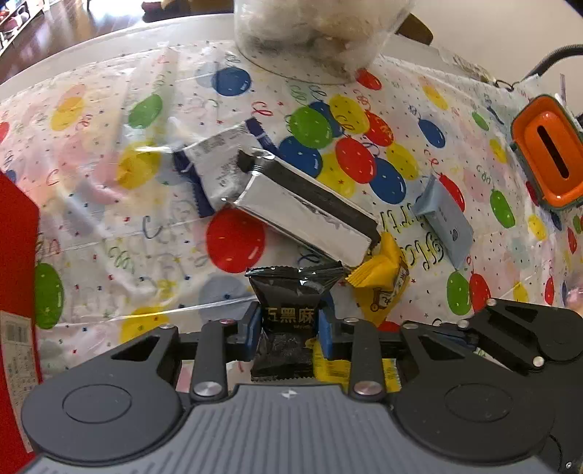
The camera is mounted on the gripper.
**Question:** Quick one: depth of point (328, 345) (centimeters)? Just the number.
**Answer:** 10.2

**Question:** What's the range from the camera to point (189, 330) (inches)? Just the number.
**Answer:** 6.5

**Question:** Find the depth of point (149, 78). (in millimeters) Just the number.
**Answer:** 233

